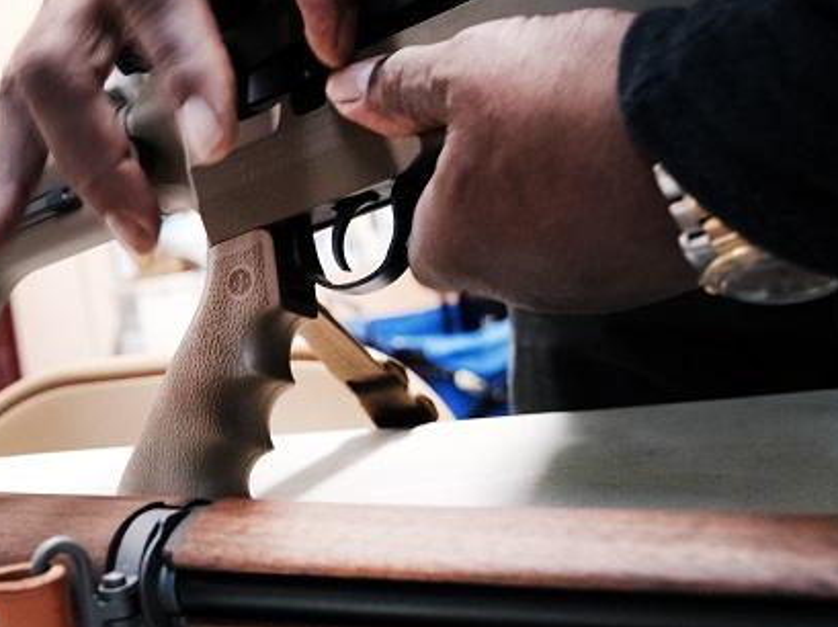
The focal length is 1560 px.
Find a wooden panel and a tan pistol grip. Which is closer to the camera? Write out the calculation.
Wooden panel: pixel (572, 550), depth ≈ 41.0 cm
Tan pistol grip: pixel (220, 380), depth ≈ 61.1 cm
Depths: 41.0 < 61.1
Closer to the camera: wooden panel
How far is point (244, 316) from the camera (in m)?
0.627
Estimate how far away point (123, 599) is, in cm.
46.5
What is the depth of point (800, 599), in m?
0.381
